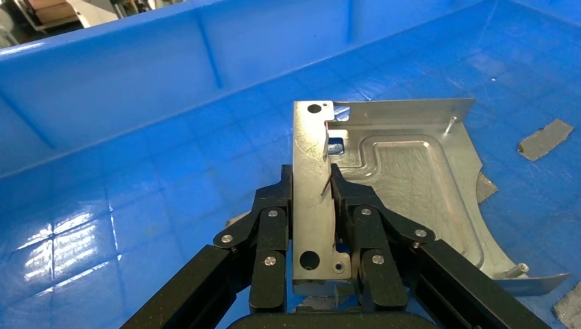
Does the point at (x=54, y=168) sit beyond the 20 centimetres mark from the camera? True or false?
True.
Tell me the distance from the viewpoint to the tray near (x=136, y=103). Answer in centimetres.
Approx. 27.1 centimetres.
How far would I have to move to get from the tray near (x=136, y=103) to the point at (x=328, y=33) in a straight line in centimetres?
Approx. 20.9 centimetres.
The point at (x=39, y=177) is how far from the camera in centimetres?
Approx. 25.7 centimetres.
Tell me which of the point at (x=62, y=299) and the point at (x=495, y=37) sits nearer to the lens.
The point at (x=62, y=299).
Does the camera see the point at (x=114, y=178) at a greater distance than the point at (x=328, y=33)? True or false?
False.
